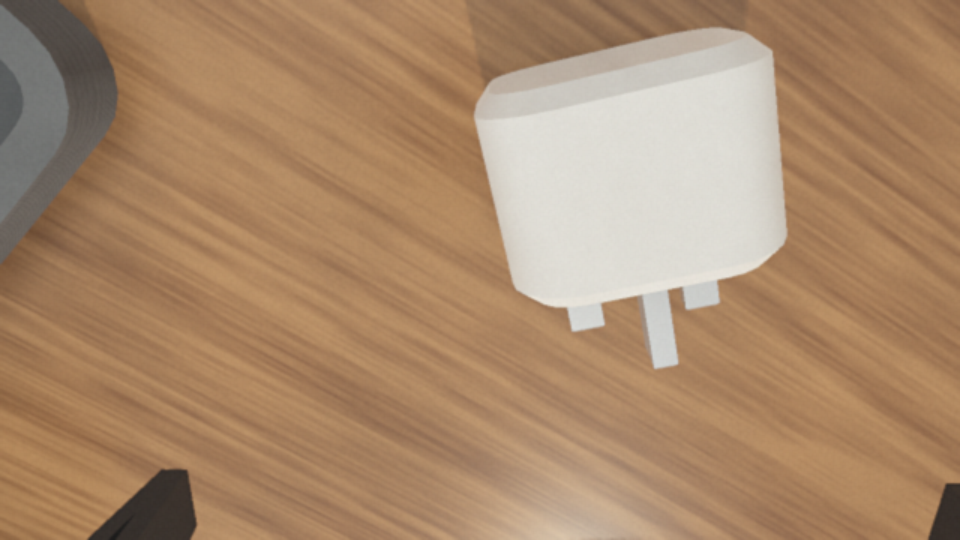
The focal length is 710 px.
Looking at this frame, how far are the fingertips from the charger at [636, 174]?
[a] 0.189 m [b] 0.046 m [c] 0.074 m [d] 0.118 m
b
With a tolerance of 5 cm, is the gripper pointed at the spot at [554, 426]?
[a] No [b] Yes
b
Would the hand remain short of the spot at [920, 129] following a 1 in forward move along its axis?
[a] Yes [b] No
a
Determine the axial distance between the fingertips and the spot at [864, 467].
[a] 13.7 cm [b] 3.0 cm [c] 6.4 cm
c
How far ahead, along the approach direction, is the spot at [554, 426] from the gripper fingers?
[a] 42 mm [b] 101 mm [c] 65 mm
c
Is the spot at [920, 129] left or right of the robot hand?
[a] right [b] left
a
